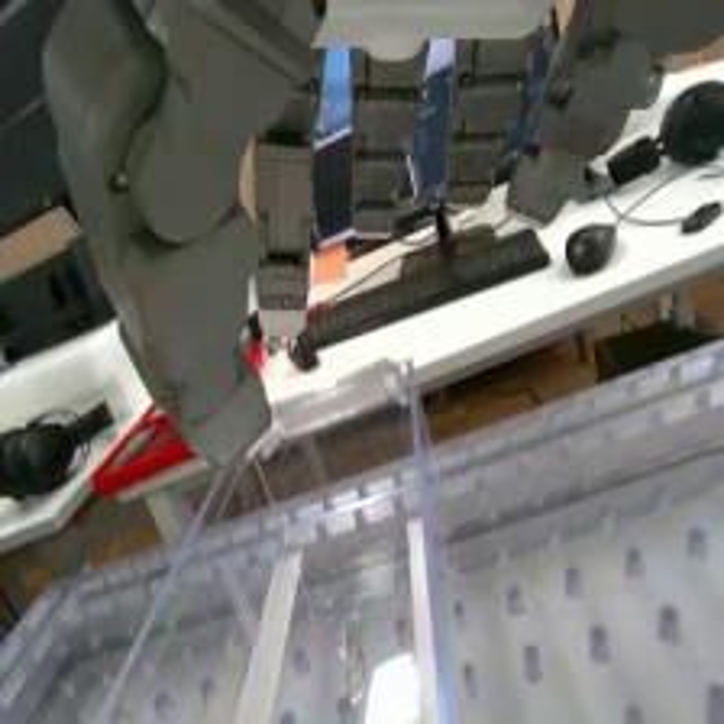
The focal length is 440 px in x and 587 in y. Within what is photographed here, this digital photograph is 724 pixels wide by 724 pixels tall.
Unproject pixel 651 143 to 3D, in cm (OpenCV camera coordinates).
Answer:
(51.7, -29.7, 79.7)

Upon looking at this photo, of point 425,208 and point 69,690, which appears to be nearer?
point 69,690

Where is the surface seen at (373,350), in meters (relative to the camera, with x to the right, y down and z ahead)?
(0.010, -0.011, 0.659)

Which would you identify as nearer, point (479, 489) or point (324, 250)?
point (479, 489)

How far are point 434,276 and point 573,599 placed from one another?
2.096ft

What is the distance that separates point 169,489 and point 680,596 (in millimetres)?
601

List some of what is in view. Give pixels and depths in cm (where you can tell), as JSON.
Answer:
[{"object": "mouse", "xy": [593, 247], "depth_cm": 58.1}, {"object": "keyboard", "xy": [428, 292], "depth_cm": 72.3}, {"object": "clear container", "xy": [415, 437]}]

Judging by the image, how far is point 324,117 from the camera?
0.882m

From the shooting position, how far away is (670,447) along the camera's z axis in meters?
0.216

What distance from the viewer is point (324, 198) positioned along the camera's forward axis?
2.976ft

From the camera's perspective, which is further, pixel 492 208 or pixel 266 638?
pixel 492 208

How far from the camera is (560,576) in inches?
7.32

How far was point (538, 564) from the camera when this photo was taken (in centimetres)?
19.5

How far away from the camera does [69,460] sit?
71.1 cm

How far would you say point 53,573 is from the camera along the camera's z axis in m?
0.680

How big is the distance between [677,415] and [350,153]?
0.758 m

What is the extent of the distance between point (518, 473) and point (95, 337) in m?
0.868

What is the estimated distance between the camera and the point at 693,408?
0.231m
